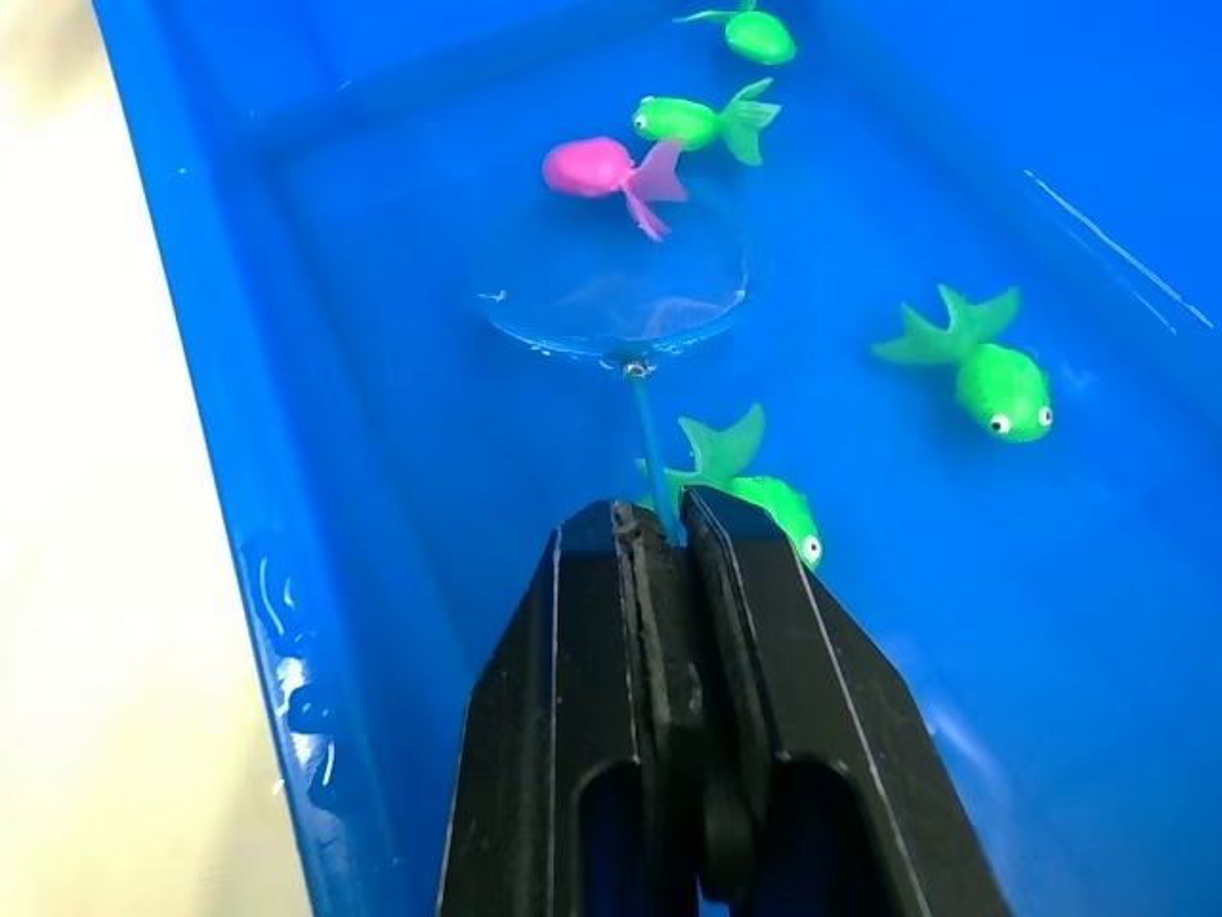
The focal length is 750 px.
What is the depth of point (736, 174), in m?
0.186
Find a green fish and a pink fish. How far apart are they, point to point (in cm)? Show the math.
Green fish: at (999, 383), depth ~ 14.7 cm
Pink fish: at (583, 167), depth ~ 17.6 cm
Difference across the image ~ 9.9 cm
Depth difference = 17.6 - 14.7 = 2.9 cm
Distance = sqrt(difference across the image**2 + depth difference**2) = sqrt(9.9**2 + 2.9**2) = 10.3 cm
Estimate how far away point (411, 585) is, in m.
0.125
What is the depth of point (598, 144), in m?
0.179
